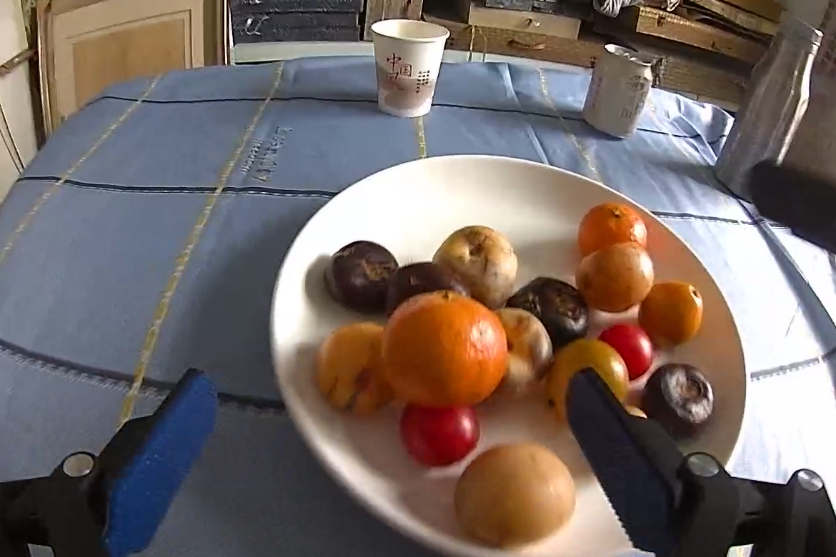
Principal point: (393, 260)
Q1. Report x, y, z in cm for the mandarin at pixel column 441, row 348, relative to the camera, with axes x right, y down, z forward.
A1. (1.7, 3.1, 14.2)

